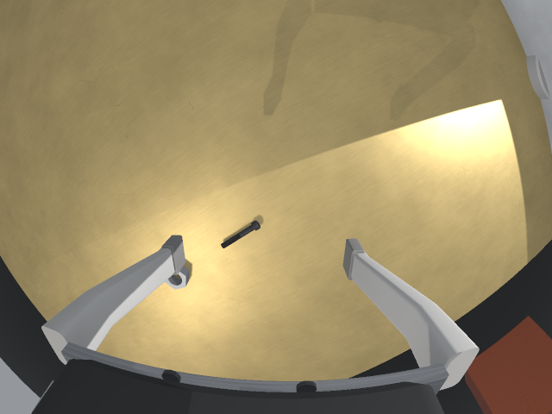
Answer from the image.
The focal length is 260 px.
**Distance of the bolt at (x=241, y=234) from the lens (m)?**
around 0.257 m

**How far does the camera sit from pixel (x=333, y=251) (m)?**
around 0.271 m

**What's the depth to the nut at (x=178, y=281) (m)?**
around 0.277 m

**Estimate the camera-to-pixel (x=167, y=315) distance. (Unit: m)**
around 0.301 m

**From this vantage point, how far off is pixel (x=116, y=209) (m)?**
around 0.257 m

